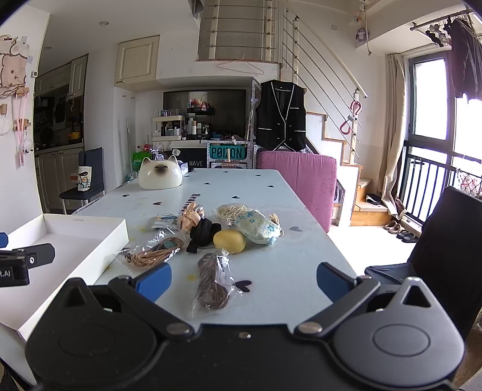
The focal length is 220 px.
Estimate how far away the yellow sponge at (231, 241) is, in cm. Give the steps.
Actual size ≈ 5.9 cm
Edges: (215, 234), (245, 247)
Apparent size = √((245 - 215)² + (247 - 234)²) = 33 px
Distance = focal length × actual size / apparent size = 220 × 5.9 / 33 = 39.3 cm
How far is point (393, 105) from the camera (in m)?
2.18
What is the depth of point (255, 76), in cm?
179.5
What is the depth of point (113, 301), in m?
0.07
